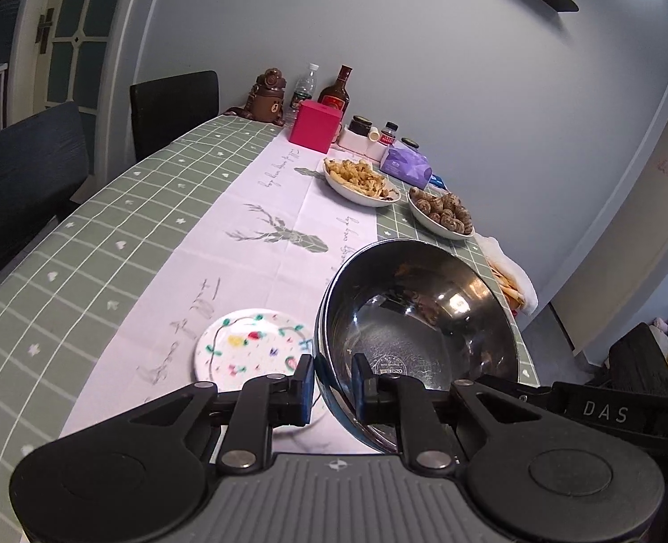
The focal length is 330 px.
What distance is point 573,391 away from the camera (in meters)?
0.105

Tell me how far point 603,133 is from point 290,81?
1263 mm

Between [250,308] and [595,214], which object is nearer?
[250,308]

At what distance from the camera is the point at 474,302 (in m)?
0.204

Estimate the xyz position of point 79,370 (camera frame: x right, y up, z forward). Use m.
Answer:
(-0.241, -0.091, 0.235)

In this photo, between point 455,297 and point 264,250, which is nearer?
point 455,297

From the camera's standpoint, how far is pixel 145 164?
0.540m

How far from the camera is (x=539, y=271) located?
1388 mm

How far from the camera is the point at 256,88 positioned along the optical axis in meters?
0.891

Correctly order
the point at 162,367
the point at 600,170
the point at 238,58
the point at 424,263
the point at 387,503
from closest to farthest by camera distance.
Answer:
the point at 387,503, the point at 424,263, the point at 162,367, the point at 238,58, the point at 600,170

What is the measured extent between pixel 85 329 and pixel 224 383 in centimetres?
16.1

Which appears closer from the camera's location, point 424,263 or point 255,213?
point 424,263

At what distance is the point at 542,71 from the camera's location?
2.840 feet

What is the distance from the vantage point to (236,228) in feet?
1.610

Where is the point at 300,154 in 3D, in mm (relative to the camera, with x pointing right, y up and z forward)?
(-87, 305, 827)

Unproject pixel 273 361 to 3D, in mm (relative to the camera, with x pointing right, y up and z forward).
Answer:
(-63, -92, 332)

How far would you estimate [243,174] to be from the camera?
0.632 metres

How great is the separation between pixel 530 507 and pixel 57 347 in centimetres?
36.8

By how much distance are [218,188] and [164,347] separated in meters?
0.349

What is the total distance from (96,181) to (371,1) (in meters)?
1.378

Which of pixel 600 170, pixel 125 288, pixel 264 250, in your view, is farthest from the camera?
pixel 600 170

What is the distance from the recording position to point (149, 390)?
10.11 inches

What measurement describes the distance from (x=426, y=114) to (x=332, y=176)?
607 mm
